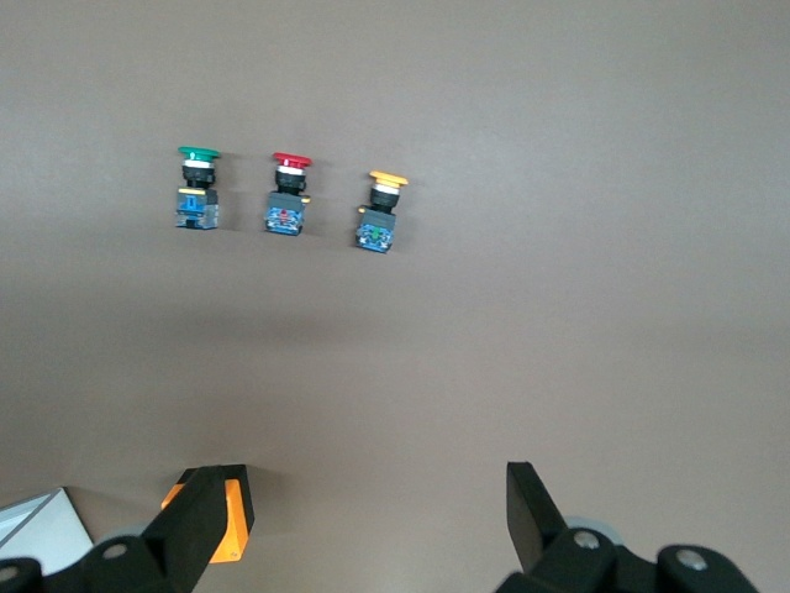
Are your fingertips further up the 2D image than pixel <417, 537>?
Yep.
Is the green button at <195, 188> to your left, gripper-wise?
Yep.
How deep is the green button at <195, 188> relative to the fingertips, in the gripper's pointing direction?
Around 31.3 cm.
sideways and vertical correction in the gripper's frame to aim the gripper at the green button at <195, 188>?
18.1 cm left, 13.1 cm up.
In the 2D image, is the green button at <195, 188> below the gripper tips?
Nope.
